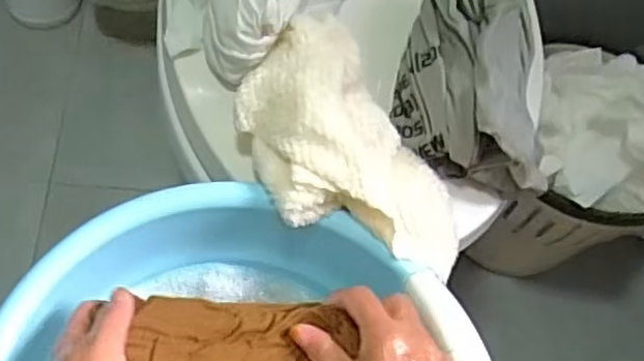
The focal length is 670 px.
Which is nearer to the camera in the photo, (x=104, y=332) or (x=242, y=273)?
(x=104, y=332)

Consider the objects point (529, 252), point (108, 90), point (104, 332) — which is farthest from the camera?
point (108, 90)

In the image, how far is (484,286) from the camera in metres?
0.966

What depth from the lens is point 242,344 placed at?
449mm

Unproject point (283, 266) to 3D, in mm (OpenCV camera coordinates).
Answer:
(-34, 71, 554)

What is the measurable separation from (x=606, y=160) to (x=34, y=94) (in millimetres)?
810

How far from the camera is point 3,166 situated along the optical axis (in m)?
0.955

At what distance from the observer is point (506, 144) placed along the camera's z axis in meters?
0.514

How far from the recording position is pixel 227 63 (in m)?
0.553

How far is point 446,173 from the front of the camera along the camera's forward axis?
0.566m

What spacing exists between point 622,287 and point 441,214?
646 millimetres

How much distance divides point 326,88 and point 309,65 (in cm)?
2.3

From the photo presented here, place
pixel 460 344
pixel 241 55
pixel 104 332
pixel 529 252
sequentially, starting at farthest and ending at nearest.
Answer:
pixel 529 252 → pixel 241 55 → pixel 460 344 → pixel 104 332

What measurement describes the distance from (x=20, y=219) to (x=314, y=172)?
2.045 ft

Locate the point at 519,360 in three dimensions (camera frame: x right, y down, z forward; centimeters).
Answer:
(25.5, 23.9, 93.6)

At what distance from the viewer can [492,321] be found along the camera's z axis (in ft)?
3.132

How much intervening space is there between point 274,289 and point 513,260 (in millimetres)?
479

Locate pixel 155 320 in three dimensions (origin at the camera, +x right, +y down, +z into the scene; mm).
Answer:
(-111, 94, 435)

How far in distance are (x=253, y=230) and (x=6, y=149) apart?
0.612 metres

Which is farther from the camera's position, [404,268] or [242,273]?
[242,273]

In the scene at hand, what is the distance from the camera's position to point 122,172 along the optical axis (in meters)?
1.012

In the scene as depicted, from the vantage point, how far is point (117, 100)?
1.064 meters
